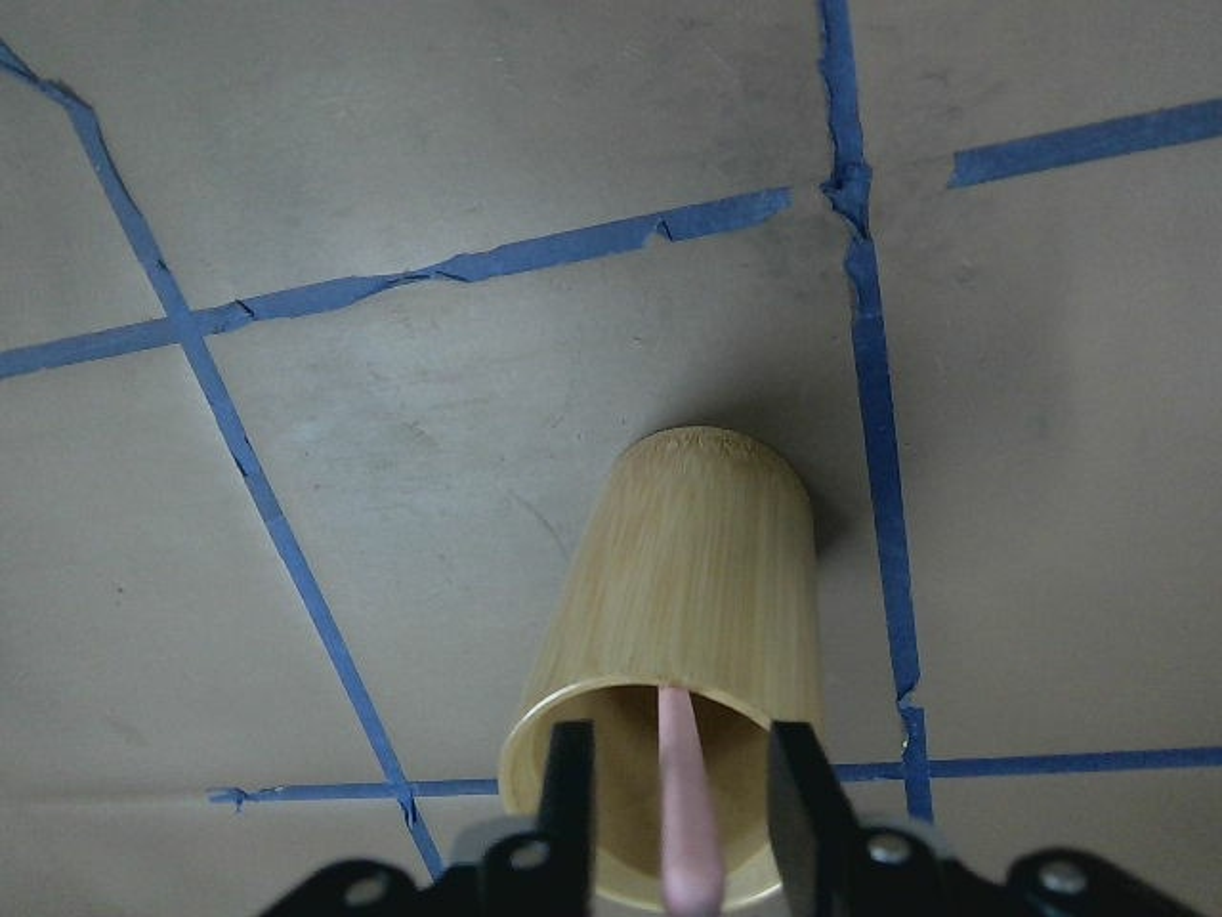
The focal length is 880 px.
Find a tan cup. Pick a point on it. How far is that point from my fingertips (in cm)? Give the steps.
Where the fingertips would meet: pixel (682, 784), depth ≈ 16.0 cm
Tan cup: pixel (690, 593), depth ≈ 22.2 cm
Ahead = object depth - fingertip depth = 22.2 - 16.0 = 6.2 cm
Right of the fingertips ≈ 0.6 cm
Down from the fingertips ≈ -2.5 cm
Straight-line distance = √(ahead² + right² + down²) = √(6.2² + 0.6² + (-2.5)²) = 6.7 cm
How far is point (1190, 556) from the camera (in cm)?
29.9
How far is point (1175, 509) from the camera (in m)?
0.292
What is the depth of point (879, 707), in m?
0.353
